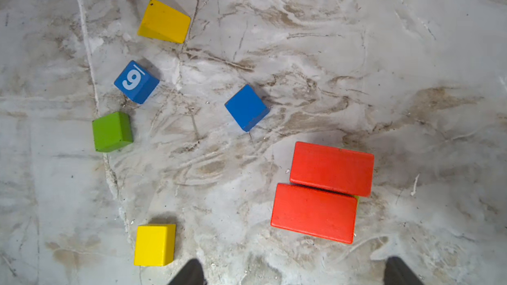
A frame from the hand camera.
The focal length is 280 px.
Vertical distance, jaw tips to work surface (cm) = 15.1
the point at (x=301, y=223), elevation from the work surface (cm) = 4.7
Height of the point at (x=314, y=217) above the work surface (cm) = 4.7
